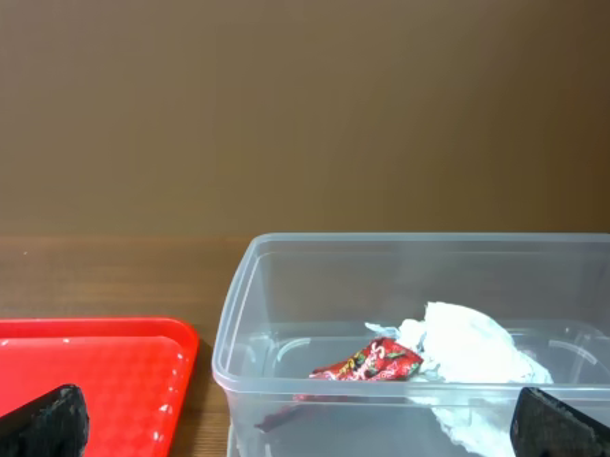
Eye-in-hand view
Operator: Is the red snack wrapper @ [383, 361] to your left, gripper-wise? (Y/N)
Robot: N
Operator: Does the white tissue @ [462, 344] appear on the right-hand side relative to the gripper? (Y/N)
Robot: Y
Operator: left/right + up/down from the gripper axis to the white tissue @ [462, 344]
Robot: The sideways and vertical offset from the gripper's axis to the white tissue @ [462, 344] is 11.4 cm right and 12.2 cm down.
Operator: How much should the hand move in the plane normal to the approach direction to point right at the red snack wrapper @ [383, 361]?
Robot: The alignment correction needed for the red snack wrapper @ [383, 361] in the end effector's frame is 6.6 cm right and 16.1 cm down.
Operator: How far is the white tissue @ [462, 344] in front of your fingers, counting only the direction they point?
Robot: Along the tool axis, the white tissue @ [462, 344] sits beyond the tool tip by 18.5 cm.
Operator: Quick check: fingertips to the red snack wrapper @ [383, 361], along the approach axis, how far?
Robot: Only counting the approach direction, the red snack wrapper @ [383, 361] is forward of the fingertip plane by 21.3 cm.
